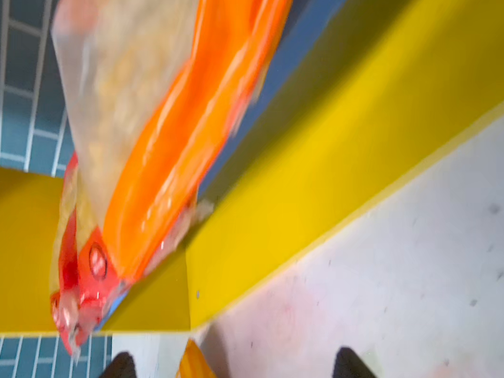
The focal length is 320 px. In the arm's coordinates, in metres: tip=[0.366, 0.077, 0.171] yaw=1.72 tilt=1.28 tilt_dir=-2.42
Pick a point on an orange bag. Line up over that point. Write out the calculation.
Orange bag: at (174, 4)
Where the gripper would land: (497, 360)
Gap right in the picture: about 0.012 m (measured in the arm's xy plane; from this camera angle, the point appears left of the landing spot)
Gap up in the picture: about 0.116 m
Picture right, in the arm's axes = (cos(yaw), sin(yaw)) = (cos(1.72), sin(1.72)) = (-0.149, 0.989)
Picture up, in the arm's axes = (-sin(yaw), cos(yaw)) = (-0.989, -0.149)
Move = gap right * picture right + gap up * picture up = 0.012 * (-0.149, 0.989) + 0.116 * (-0.989, -0.149) = (-0.117, -0.005) m
Goal = tip + move = (0.366, 0.077) + (-0.117, -0.005) = (0.249, 0.072) m
Distance to move = sqrt((-0.117)^2 + (-0.005)^2) = 0.117 m
Lined up before moving (within 0.02 m)? 0.117 >= 0.02, so no
